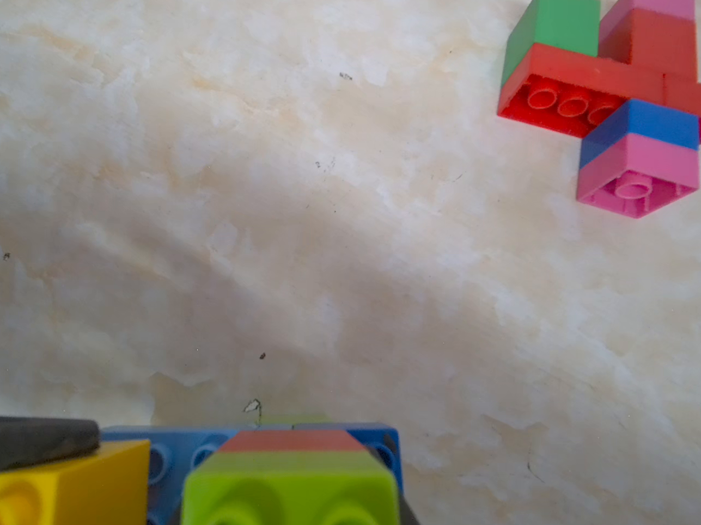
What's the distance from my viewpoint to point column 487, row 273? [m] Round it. 0.20 metres
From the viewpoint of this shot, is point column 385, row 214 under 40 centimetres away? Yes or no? yes
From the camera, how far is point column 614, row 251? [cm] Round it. 21 centimetres
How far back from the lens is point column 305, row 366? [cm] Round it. 17 centimetres
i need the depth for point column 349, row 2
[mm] 238 millimetres
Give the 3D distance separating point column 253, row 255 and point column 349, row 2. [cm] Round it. 17 centimetres
